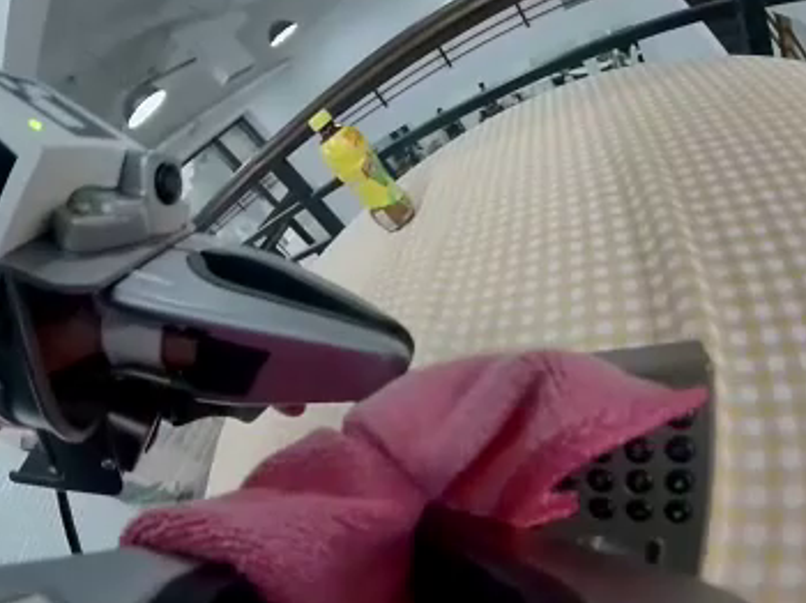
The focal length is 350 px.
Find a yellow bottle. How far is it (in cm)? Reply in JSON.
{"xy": [348, 155], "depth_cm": 47.6}
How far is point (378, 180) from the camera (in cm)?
50.8
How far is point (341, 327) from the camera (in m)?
0.119
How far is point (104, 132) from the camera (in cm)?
10.6
